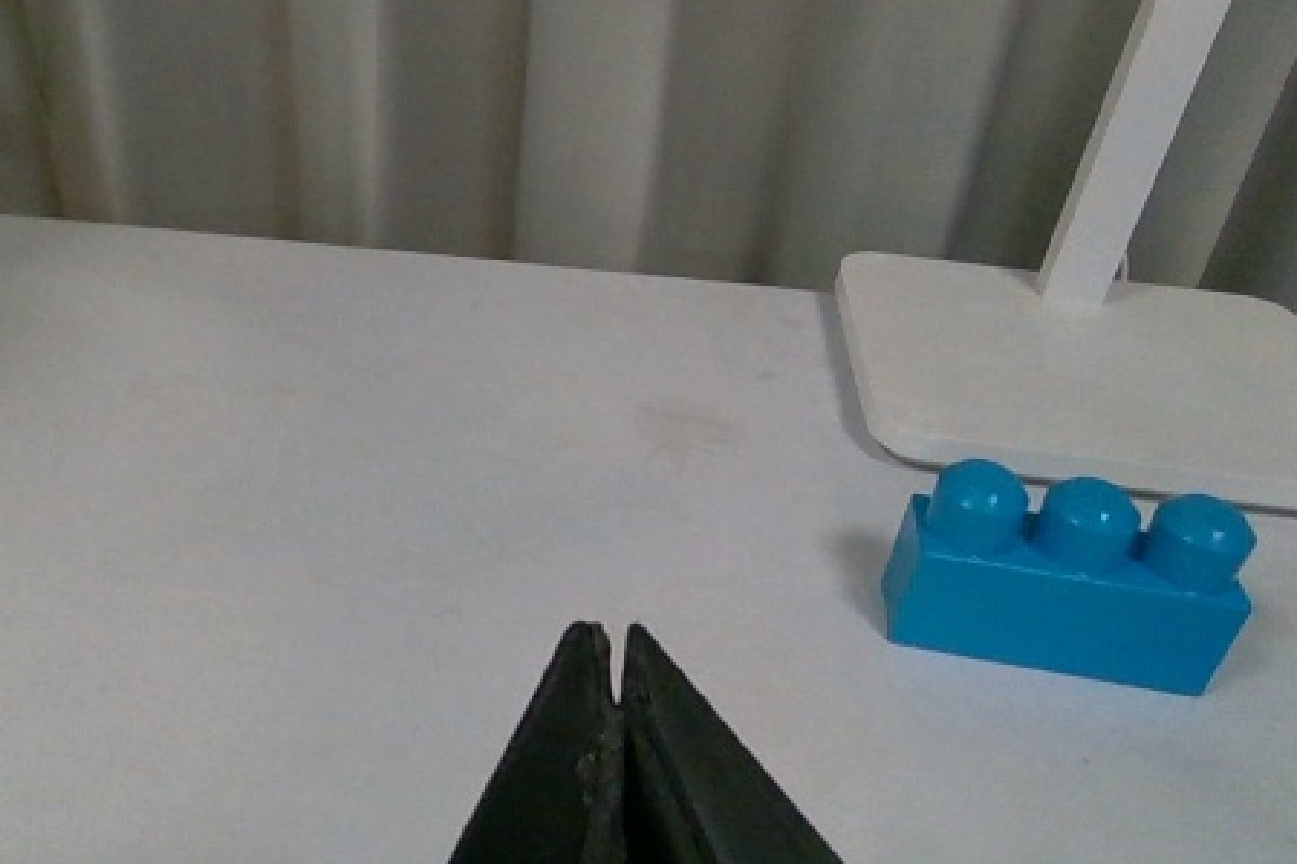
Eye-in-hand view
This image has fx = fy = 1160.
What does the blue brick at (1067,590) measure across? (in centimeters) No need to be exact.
To fit around the blue brick at (1067,590), the fingers should spread 6 centimeters.
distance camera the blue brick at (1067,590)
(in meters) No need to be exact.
Looking through the camera, the blue brick at (1067,590) is about 0.35 meters away.
